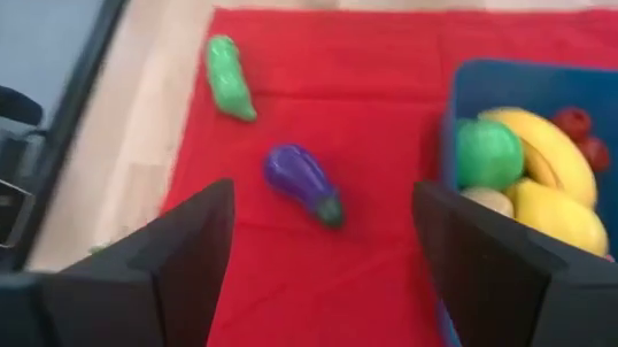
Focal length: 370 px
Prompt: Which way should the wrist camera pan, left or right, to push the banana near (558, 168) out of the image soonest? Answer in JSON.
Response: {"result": "left"}

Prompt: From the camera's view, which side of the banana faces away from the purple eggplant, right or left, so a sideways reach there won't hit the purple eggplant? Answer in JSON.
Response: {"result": "right"}

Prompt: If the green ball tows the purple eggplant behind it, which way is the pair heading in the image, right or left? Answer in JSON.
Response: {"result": "right"}

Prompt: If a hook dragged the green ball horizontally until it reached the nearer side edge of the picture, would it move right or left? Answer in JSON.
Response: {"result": "right"}

